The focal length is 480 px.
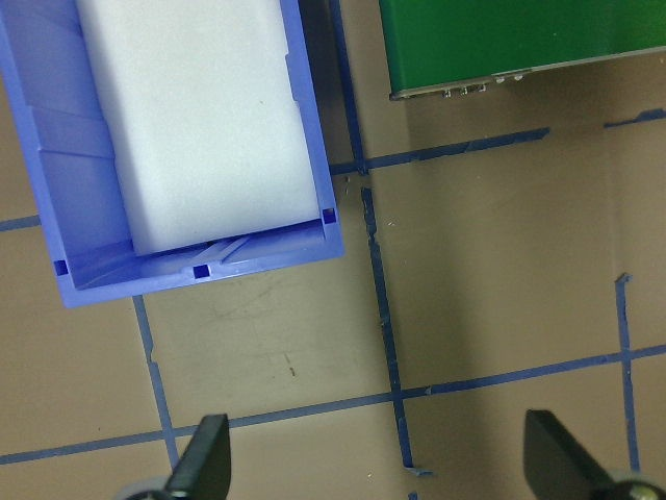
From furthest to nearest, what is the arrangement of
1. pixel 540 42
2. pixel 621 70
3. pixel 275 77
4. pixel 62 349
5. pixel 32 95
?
pixel 62 349 > pixel 621 70 > pixel 275 77 > pixel 540 42 > pixel 32 95

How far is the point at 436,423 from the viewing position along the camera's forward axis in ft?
1.65

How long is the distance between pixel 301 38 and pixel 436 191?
0.685 feet

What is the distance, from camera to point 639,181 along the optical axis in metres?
0.46

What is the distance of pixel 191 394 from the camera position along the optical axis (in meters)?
0.49

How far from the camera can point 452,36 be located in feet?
1.23

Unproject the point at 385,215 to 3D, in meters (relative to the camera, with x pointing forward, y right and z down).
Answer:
(0.467, 0.047, -0.034)

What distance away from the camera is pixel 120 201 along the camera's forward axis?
424 mm

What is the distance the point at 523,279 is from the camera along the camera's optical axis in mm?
478

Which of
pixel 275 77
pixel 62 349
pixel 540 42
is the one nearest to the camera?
pixel 540 42

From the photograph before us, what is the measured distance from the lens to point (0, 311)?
480 millimetres

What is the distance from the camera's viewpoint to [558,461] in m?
0.12

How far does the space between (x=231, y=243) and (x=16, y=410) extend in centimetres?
30.0

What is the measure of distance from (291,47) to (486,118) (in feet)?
0.72

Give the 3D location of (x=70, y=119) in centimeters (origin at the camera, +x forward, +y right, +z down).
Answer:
(36.7, -20.3, -10.0)

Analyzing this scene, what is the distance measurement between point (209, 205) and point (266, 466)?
0.28 meters

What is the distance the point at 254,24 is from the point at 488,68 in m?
0.20

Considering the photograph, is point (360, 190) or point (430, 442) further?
point (430, 442)

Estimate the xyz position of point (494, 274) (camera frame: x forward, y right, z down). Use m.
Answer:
(0.477, 0.156, 0.024)

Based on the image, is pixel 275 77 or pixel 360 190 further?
pixel 360 190

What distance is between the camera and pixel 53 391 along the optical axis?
493 millimetres

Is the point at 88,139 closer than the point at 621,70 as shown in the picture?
Yes

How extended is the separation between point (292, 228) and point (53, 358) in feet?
0.93
